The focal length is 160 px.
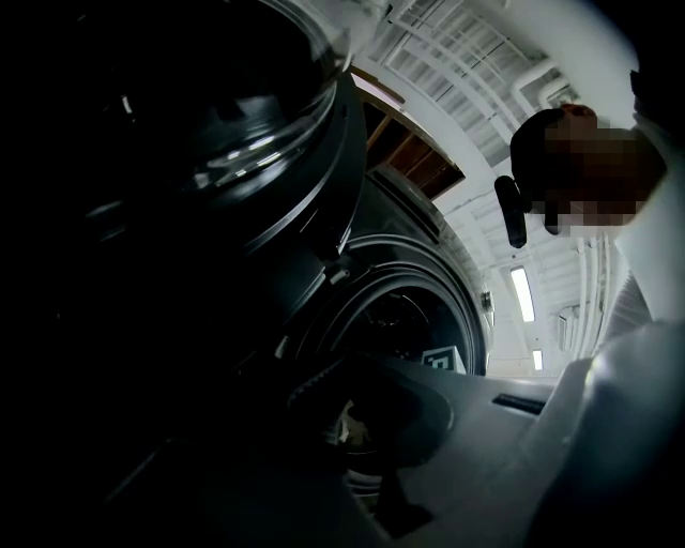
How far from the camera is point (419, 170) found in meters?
1.528

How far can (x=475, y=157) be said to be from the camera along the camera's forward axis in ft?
3.634

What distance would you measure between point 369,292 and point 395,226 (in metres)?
0.134

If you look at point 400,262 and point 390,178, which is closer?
point 400,262

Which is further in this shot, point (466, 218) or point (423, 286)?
point (466, 218)

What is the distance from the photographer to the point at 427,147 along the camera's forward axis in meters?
1.200

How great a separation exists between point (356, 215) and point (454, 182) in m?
1.902

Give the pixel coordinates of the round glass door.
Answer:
(247, 140)

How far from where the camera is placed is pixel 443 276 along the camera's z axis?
312mm

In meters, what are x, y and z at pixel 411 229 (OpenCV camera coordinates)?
(0.125, -0.083, 0.289)

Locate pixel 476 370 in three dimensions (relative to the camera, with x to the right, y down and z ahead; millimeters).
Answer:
(337, 252, 308)

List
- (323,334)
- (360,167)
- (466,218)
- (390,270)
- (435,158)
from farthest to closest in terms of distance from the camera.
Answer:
1. (466,218)
2. (435,158)
3. (390,270)
4. (323,334)
5. (360,167)

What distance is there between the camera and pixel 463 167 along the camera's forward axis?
4.073 ft

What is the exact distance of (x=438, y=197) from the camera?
1.651m

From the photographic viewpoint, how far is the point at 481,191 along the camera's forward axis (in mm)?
1312

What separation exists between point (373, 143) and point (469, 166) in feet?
3.272

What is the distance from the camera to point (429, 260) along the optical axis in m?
0.300

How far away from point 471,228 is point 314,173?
7.646 ft
